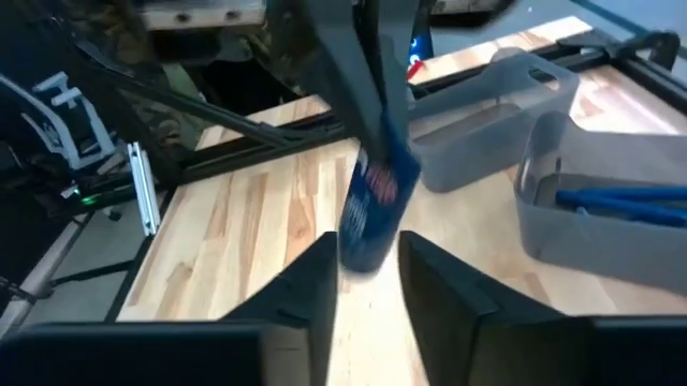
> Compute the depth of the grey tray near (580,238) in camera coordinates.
27.8 centimetres
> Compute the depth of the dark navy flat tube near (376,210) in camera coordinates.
14.6 centimetres
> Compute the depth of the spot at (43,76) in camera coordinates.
207.0 centimetres
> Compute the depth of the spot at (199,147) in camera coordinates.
70.3 centimetres
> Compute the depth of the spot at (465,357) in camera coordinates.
6.4 centimetres
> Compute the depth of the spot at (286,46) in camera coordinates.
15.4 centimetres
